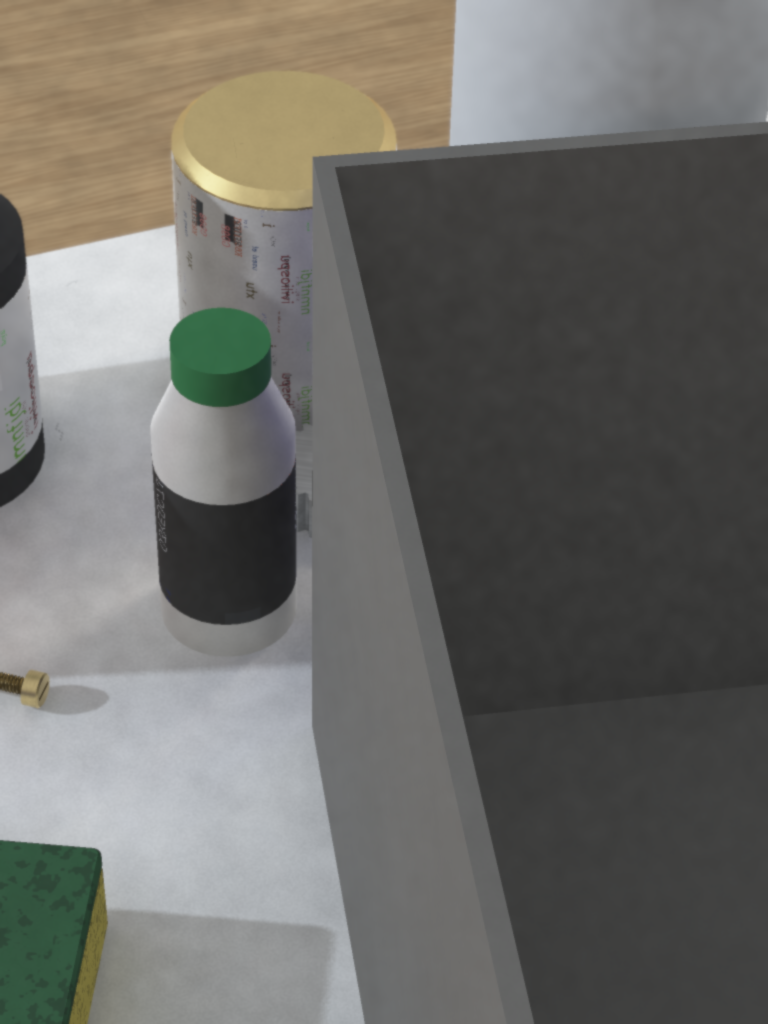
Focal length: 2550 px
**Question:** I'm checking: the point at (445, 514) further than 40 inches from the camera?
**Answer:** No

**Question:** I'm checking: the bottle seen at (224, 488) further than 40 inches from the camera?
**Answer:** No

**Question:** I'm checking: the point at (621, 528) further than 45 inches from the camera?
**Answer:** No

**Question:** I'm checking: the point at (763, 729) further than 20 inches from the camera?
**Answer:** Yes

